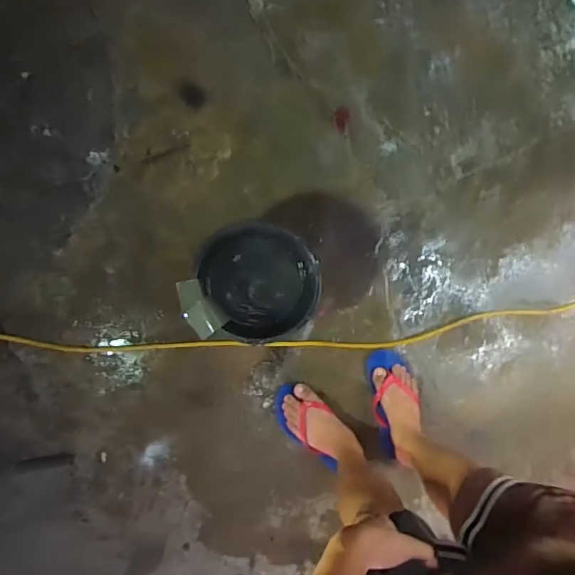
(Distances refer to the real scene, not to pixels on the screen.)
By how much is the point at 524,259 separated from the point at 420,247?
29.8 centimetres

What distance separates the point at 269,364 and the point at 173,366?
0.24m

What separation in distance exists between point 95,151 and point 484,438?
123.5 centimetres

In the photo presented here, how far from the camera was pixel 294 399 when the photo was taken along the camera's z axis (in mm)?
1239

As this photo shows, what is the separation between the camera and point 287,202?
1.17 m

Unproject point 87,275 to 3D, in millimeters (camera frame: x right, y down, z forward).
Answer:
(-468, -28, 1148)

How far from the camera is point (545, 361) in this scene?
53.55 inches

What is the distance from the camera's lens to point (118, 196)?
1.21m

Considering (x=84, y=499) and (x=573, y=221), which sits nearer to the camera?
(x=84, y=499)

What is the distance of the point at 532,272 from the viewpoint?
1357mm

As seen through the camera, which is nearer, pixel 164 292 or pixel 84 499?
pixel 84 499

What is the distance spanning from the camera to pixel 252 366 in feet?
4.10

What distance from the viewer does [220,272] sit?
1.09 metres

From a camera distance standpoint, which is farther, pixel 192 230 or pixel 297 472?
pixel 192 230

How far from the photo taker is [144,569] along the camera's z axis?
122.3cm

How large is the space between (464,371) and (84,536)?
1.03 metres

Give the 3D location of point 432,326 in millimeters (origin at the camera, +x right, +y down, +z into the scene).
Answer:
(389, 104, 1315)

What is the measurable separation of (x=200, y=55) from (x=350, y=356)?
2.804 ft

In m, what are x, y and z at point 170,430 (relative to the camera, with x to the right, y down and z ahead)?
(-0.288, 0.351, 1.204)

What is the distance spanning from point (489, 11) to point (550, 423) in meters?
1.13

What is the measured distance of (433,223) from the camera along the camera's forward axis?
4.284 ft
